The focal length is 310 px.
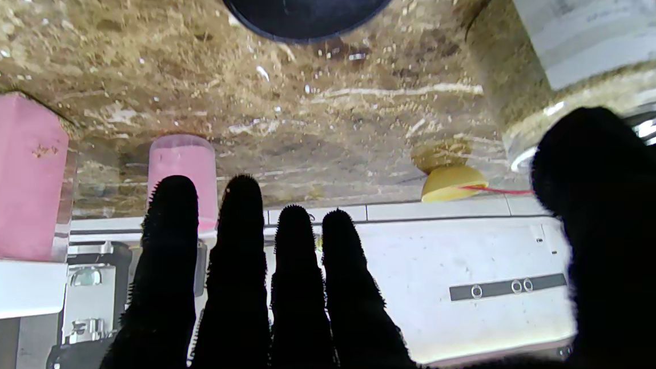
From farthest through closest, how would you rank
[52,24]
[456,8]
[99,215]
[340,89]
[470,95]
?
[99,215] → [470,95] → [340,89] → [456,8] → [52,24]

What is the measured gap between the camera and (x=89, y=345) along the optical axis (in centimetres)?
49.0

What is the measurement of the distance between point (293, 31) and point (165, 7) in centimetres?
6.4

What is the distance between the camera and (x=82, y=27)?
148 millimetres

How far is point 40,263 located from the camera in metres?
0.18

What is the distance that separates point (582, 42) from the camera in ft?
0.50

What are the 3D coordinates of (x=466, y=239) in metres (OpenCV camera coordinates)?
(0.360, 0.144, 0.844)

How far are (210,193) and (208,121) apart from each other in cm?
6.4

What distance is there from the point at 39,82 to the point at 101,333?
505mm

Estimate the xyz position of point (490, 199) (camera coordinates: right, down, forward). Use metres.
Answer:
(0.452, 0.041, 0.911)

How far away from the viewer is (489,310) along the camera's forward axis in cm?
79.5

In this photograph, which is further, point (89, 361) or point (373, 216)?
point (373, 216)

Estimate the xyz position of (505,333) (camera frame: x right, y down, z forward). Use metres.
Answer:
(0.427, 0.360, 0.783)

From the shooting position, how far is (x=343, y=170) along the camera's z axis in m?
0.44

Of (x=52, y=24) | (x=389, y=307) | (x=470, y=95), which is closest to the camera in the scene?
(x=52, y=24)

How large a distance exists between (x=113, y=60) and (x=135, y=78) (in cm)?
1.8

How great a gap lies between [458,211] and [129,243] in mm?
783

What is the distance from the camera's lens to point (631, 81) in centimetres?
14.8

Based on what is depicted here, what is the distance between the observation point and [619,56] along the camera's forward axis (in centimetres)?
14.7

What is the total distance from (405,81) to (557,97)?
0.372 feet

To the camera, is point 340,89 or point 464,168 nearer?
point 340,89

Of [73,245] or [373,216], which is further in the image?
[373,216]

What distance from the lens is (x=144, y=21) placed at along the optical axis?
0.15 metres
